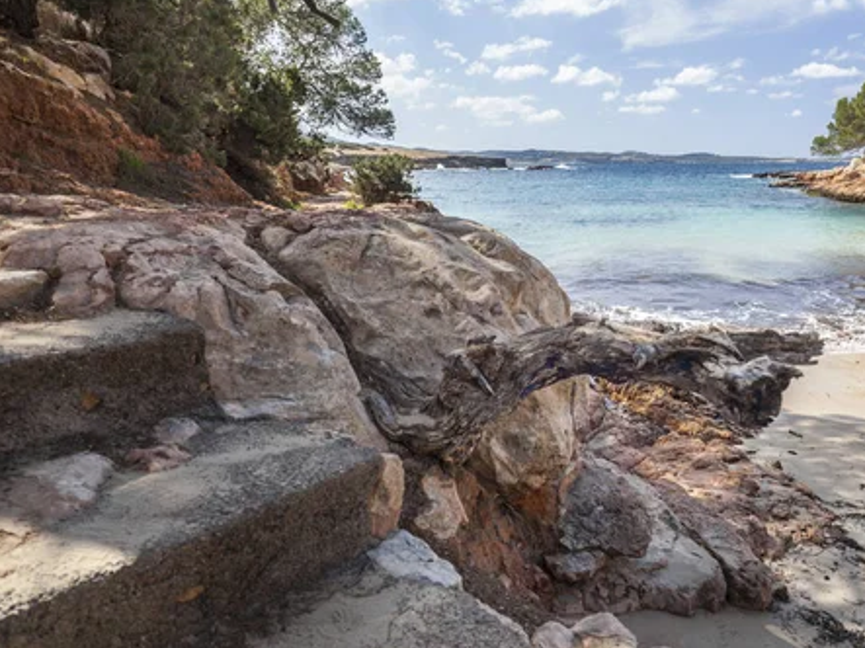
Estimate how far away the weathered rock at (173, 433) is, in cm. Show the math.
Edges: (153, 433), (201, 430)
Actual size ≈ 13.5 cm
Size in pixels = √((201 − 153)² + (433 − 430)²) = 48 px
Focal length ≈ 650 px
Depth = focal length × actual size ÷ size in pixels = 650 × 13.5 ÷ 48 = 182.8 cm
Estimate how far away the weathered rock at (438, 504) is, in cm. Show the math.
Edges: (438, 470), (438, 541)
Actual size ≈ 25.7 cm
Size in pixels = 541 − 470 = 71 px
Depth = focal length × actual size ÷ size in pixels = 650 × 25.7 ÷ 71 = 235.3 cm
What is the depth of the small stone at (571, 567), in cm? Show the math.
Edges: (544, 562), (607, 558)
Actual size ≈ 29.4 cm
Size in pixels = √((607 − 544)² + (562 − 558)²) = 63 px
Depth = focal length × actual size ÷ size in pixels = 650 × 29.4 ÷ 63 = 303.3 cm
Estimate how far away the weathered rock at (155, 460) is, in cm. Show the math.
Edges: (128, 463), (189, 453)
Actual size ≈ 15.9 cm
Size in pixels = √((189 − 128)² + (463 − 453)²) = 62 px
Depth = focal length × actual size ÷ size in pixels = 650 × 15.9 ÷ 62 = 166.7 cm
